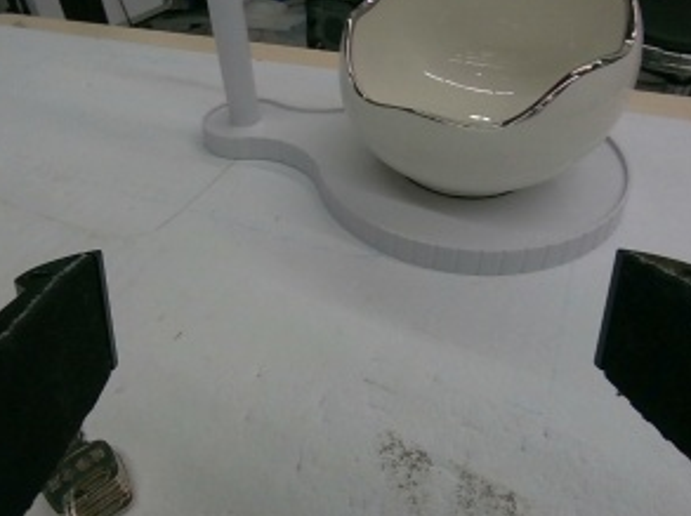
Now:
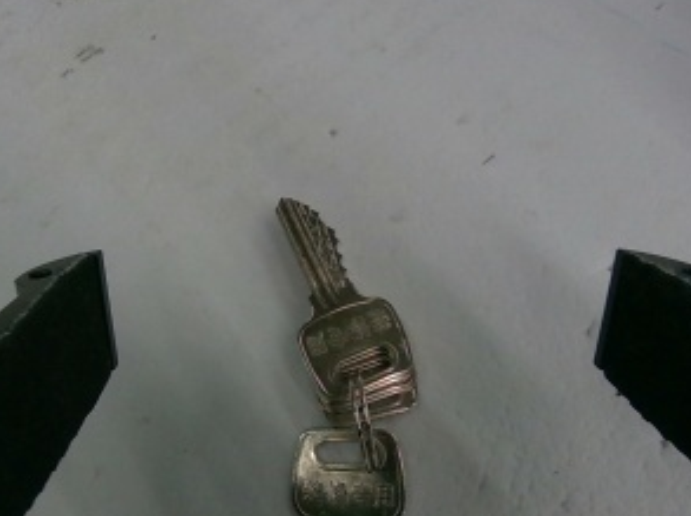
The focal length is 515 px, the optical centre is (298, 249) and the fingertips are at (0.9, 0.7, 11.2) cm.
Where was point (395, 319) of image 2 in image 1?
[109, 451]
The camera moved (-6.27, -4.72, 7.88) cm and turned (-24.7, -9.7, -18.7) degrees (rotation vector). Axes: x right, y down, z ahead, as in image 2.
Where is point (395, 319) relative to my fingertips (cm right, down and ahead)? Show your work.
Same point in image 1: (109, 451)
Lens distortion: small
With the camera's turn undone = (109, 451) rotated by (24.7, 9.7, 18.7) degrees = (194, 169)
Shift in x = 194 - 395 = -201 px
Pixels from centre = 194 - 298 = -104 px
Depth = (focal length * move right - pixels from centre * move ahead) / shift = (515 * (-6.27) - (-104) * 7.88) / (-201) = (-3229.05 - (-819.52)) / (-201) = -2409.53 / (-201) = 12.0 cm
Right of the camera = (x - centre x) * depth / focal length = (395 - 298) * 12.0 / 515 = 2.3 cm
Down from the camera = (y - centre y) * depth / focal length = (319 - 249) * 12.0 / 515 = 1.6 cm
From the fingertips = (right, down, depth) - fingertips = (2.3, 1.6, 12.0) - (0.9, 0.7, 11.2) = (1.4, 0.9, 0.8) cm
Would closing now pinch that exact spot? maybe
